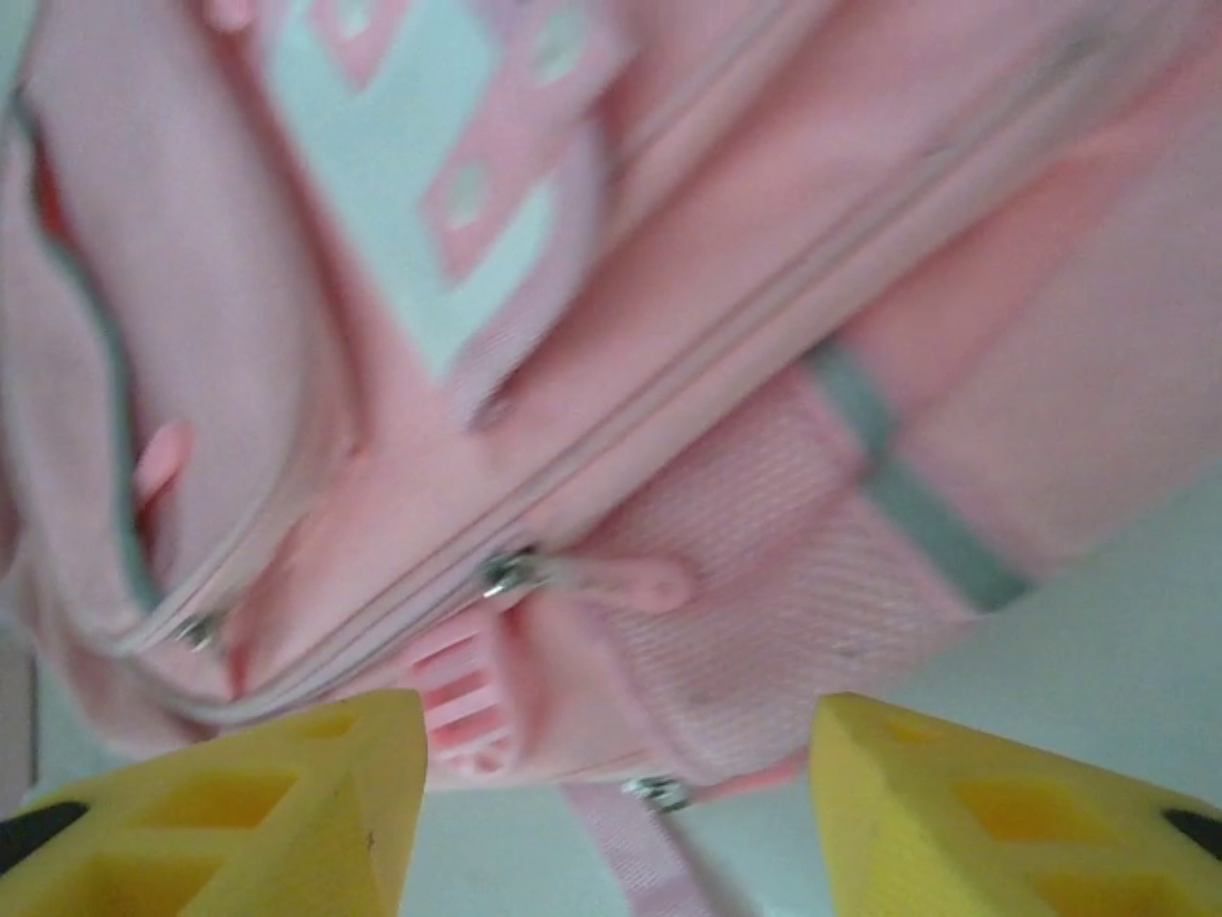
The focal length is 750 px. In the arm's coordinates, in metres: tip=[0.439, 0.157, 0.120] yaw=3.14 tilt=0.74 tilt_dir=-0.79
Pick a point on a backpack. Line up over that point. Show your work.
Backpack: pixel (600, 373)
Spot straight below the gripper: (706, 682)
Offset right in the picture ≈ -0.027 m
Offset up in the picture ≈ 0.050 m
Picture right, in the arm's axes = (cos(yaw), sin(yaw)) = (cos(3.14), sin(3.14)) = (-1.000, 0.002)
Picture up, in the arm's axes = (-sin(yaw), cos(yaw)) = (-0.002, -1.000)
Move = offset right · picture right + offset up · picture up = -0.027 · (-1.000, 0.002) + 0.050 · (-0.002, -1.000) = (0.027, -0.050) m
Goal = tip + move = (0.439, 0.157) + (0.027, -0.050) = (0.466, 0.107) m
Distance to move = √(0.027² + (-0.050)²) = 0.057 m
Lined up to begin with (within 0.02 m)? 0.057 ≥ 0.02, so no
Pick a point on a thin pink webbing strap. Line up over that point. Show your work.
Thin pink webbing strap: pixel (646, 858)
Spot straight below the gripper: (706, 682)
Offset right in the picture ≈ -0.058 m
Offset up in the picture ≈ -0.076 m
Picture right, in the arm's axes = (cos(yaw), sin(yaw)) = (cos(3.14), sin(3.14)) = (-1.000, 0.002)
Picture up, in the arm's axes = (-sin(yaw), cos(yaw)) = (-0.002, -1.000)
Move = offset right · picture right + offset up · picture up = -0.058 · (-1.000, 0.002) + (-0.076) · (-0.002, -1.000) = (0.058, 0.076) m
Goal = tip + move = (0.439, 0.157) + (0.058, 0.076) = (0.497, 0.233) m
Distance to move = √(0.058² + 0.076²) = 0.096 m
Lined up to begin with (within 0.02 m)? 0.096 ≥ 0.02, so no
